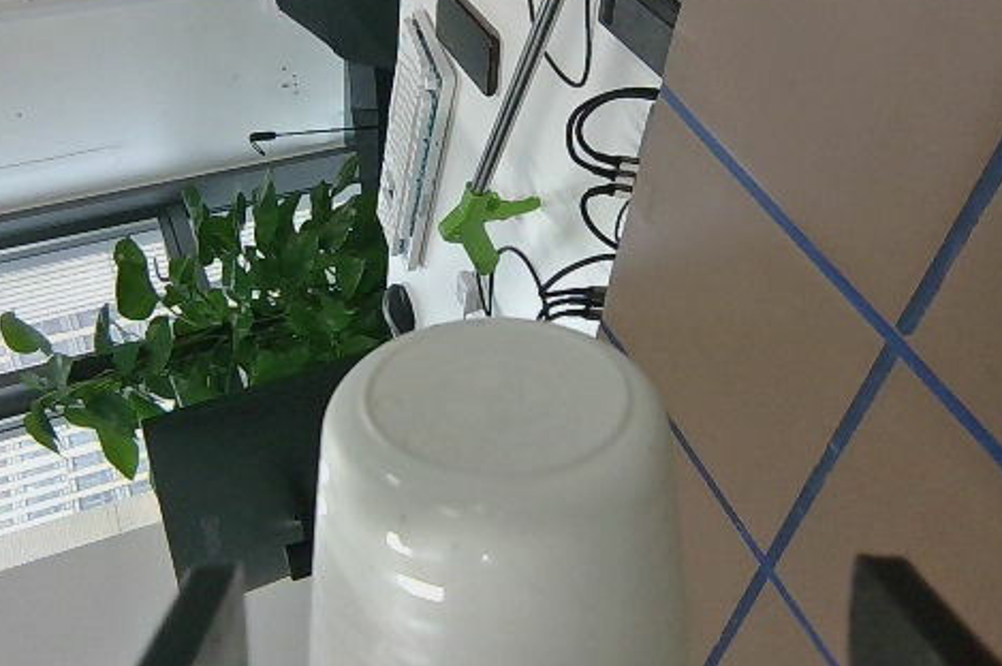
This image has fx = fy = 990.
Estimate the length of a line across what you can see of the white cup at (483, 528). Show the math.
Physical span ≈ 5.6 cm
Edges: (317, 528), (676, 528)
Span in pixels = 676 − 317 = 359 px
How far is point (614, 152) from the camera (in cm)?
89.6
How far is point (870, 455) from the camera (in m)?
0.56
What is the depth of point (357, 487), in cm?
14.7
